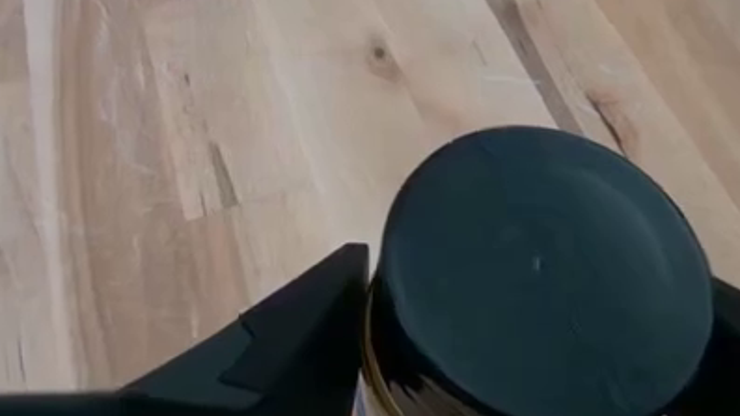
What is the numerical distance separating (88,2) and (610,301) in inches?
10.06

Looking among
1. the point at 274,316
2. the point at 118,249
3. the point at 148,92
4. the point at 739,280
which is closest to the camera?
the point at 274,316

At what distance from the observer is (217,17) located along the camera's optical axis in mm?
251

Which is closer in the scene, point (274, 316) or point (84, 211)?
point (274, 316)

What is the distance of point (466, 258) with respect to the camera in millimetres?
75

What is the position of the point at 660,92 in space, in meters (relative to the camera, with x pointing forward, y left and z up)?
(0.219, -0.112, 0.044)

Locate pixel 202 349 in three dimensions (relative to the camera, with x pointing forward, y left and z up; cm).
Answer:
(7.1, 1.8, -1.6)

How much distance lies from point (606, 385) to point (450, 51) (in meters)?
0.187

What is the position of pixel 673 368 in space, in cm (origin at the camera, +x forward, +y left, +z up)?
(6.8, -3.5, -1.9)

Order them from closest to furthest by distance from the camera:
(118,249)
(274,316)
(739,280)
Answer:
(274,316), (739,280), (118,249)

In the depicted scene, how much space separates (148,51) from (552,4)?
16.4 centimetres

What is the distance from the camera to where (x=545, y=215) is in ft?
0.252

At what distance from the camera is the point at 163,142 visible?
227 millimetres

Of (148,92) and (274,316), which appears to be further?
(148,92)

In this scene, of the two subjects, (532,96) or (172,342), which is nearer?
(172,342)

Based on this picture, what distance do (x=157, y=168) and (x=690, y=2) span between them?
222 millimetres

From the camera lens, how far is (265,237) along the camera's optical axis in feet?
0.679

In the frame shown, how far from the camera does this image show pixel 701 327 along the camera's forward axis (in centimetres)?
7.0

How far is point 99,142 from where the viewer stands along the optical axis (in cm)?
22.9

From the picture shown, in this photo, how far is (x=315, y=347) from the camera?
7.5cm

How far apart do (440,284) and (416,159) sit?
144mm

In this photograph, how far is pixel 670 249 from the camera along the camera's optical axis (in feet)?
0.246

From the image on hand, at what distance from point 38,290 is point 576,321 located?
187 millimetres
